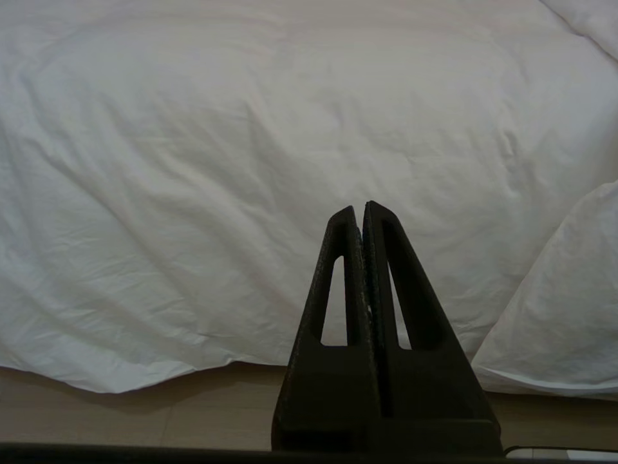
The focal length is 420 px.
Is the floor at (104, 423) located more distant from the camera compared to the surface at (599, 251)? yes
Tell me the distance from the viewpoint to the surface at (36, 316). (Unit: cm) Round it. 57
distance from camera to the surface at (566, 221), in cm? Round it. 44
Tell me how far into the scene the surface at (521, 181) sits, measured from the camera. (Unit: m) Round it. 0.50
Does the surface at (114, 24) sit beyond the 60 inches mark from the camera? no
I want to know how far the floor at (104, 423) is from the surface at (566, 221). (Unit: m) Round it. 0.83
